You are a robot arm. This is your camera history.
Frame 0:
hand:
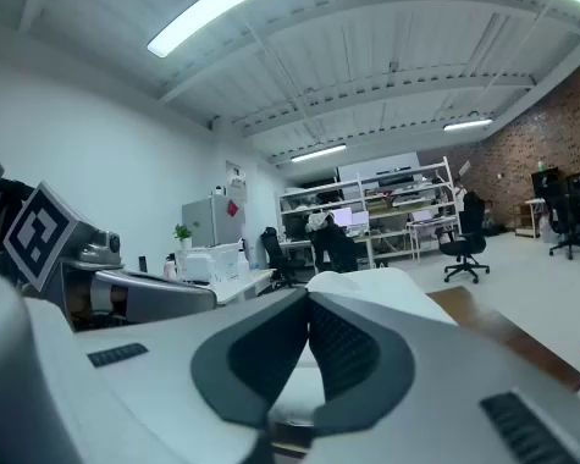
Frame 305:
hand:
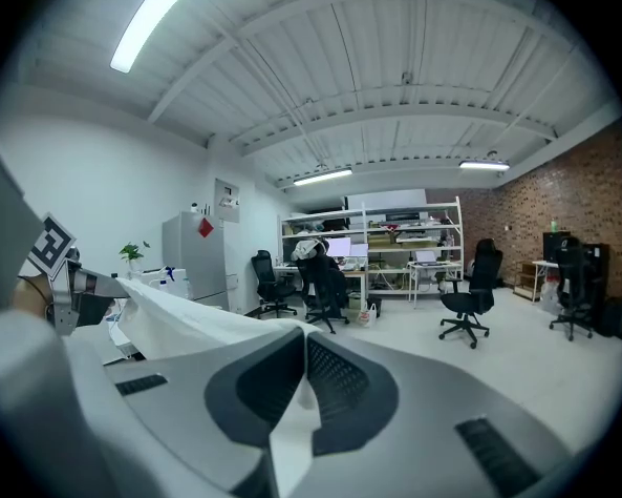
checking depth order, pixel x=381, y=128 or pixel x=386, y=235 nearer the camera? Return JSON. {"estimate": "pixel x=381, y=128"}
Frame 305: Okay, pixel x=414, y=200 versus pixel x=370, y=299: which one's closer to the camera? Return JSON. {"estimate": "pixel x=370, y=299"}
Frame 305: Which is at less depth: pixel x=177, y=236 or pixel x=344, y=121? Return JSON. {"estimate": "pixel x=177, y=236"}
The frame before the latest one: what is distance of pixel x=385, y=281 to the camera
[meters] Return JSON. {"estimate_m": 0.62}
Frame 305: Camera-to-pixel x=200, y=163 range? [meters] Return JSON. {"estimate_m": 1.80}
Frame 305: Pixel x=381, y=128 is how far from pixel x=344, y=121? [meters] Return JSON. {"estimate_m": 0.71}
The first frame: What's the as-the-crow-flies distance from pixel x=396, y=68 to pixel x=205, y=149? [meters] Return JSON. {"estimate_m": 2.83}
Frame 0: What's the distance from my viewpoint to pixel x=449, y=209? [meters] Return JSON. {"estimate_m": 3.26}
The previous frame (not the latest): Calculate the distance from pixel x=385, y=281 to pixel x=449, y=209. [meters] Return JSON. {"estimate_m": 4.25}
